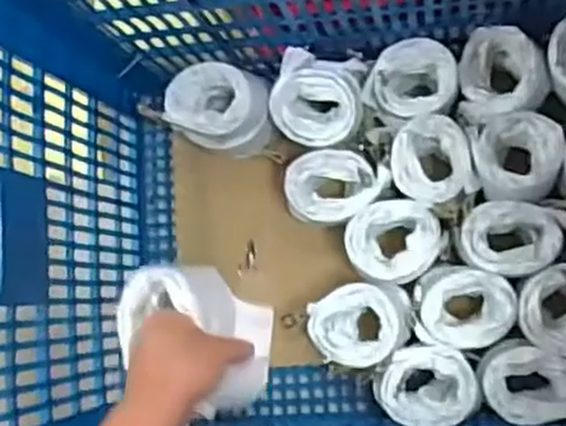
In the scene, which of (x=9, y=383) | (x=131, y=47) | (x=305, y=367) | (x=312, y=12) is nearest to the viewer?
(x=9, y=383)

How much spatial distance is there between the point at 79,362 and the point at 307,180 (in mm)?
320

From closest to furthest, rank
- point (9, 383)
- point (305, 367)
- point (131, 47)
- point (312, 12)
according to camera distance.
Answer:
point (9, 383), point (312, 12), point (131, 47), point (305, 367)

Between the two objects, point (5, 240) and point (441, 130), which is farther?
point (441, 130)

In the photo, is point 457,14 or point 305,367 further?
point 305,367

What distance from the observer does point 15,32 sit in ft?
2.46

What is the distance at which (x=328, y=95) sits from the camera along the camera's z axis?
0.86 meters

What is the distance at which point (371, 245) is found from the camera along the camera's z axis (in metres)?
0.88

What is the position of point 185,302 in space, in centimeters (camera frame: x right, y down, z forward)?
(-7.3, 6.8, 58.1)

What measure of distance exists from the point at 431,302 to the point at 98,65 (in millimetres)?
453

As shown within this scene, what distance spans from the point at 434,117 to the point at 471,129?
0.05m

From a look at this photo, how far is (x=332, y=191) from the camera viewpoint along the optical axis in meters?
0.96

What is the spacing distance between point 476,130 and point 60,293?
47.9 cm

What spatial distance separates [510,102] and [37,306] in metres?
0.54

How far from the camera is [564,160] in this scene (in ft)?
2.67

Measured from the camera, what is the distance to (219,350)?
58.0 centimetres

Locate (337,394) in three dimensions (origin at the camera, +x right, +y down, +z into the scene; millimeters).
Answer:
(68, 225, 937)

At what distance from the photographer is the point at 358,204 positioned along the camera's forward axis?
864mm

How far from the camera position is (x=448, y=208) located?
863 millimetres

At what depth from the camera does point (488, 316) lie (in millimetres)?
843

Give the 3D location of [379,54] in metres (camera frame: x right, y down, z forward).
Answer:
(0.112, -0.184, 0.878)

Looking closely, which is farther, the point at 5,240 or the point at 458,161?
the point at 458,161

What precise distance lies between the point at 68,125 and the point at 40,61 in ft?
0.25
